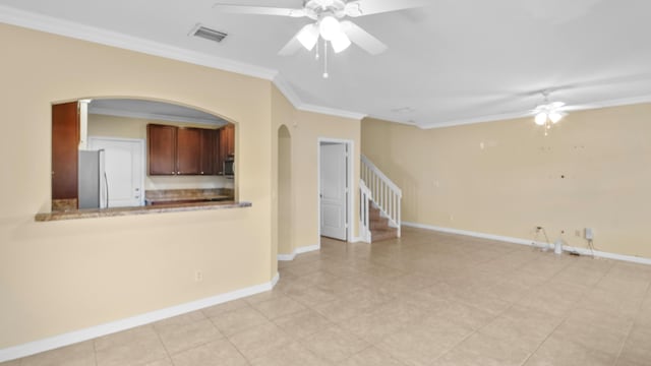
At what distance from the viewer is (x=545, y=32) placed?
110 inches

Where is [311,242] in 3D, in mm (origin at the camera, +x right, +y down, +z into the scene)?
(-259, 1124, 5961)

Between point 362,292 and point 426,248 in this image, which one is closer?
point 362,292

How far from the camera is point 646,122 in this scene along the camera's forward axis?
5.16m

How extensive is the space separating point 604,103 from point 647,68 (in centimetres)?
195

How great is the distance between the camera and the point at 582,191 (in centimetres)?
579

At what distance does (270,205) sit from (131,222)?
1504mm

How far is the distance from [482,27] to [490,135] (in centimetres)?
485

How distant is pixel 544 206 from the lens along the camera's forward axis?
246 inches

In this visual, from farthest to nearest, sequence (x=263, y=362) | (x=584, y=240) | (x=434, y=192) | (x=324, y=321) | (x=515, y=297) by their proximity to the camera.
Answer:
1. (x=434, y=192)
2. (x=584, y=240)
3. (x=515, y=297)
4. (x=324, y=321)
5. (x=263, y=362)

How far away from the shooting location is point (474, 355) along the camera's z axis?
2625 millimetres

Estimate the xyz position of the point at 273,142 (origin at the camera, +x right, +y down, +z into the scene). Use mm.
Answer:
(-677, -519, 4078)

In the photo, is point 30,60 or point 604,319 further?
point 604,319

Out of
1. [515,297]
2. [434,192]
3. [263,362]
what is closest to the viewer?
[263,362]

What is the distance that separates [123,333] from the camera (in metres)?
2.94

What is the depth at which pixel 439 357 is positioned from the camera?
2.60 m

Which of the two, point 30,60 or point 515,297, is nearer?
point 30,60

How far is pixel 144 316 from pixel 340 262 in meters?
2.91

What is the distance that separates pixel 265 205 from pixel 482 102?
4.13 meters

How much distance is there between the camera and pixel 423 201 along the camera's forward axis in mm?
8250

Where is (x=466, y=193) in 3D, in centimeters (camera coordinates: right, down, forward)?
(331, 25, 743)

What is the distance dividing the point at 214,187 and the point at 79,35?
433cm

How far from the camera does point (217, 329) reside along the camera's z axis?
3025 mm
